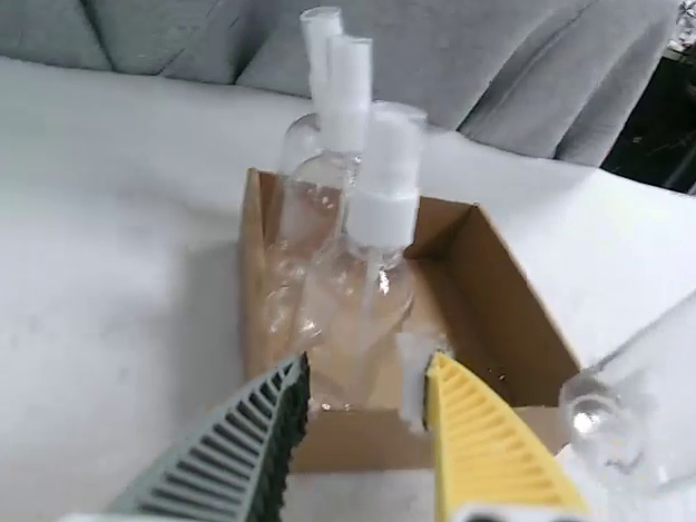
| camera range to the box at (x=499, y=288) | 30.8 centimetres |
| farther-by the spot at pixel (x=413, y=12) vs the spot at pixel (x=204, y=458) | 35.6 centimetres |
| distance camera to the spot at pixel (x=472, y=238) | 33.8 centimetres |
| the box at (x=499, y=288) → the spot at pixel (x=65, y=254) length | 25.3 centimetres |
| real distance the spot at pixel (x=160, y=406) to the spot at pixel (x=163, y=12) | 36.1 centimetres |
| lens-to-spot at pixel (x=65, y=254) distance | 28.1 centimetres |
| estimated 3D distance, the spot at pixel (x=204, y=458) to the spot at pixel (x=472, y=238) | 27.5 centimetres |
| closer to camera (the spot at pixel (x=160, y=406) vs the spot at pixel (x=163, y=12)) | the spot at pixel (x=160, y=406) |
